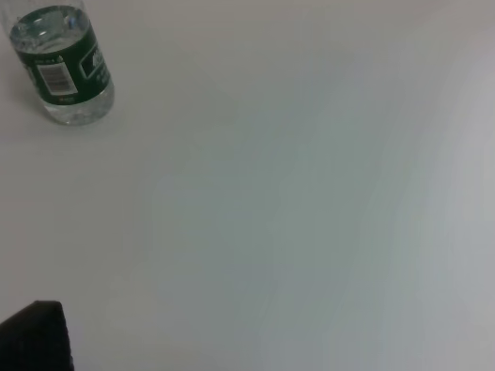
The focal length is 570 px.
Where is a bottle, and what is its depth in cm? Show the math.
Pixel: (42, 15)
Opposite edges: (21, 61), (91, 28)
Span in the image = √((91 - 21)² + (61 - 28)²) = 77 px
Physical span ≈ 5.7 cm
Depth = focal length × physical span / span in the image = 570 × 5.7 / 77 = 42.2 cm
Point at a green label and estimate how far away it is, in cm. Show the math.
Pixel: (71, 74)
Opposite edges: (27, 69), (96, 41)
Span in the image = √((96 - 27)² + (69 - 41)²) = 74 px
Physical span ≈ 5.4 cm
Depth = focal length × physical span / span in the image = 570 × 5.4 / 74 = 41.6 cm
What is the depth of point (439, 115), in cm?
47.9
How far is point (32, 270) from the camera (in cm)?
37.9
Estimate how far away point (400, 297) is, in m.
0.365
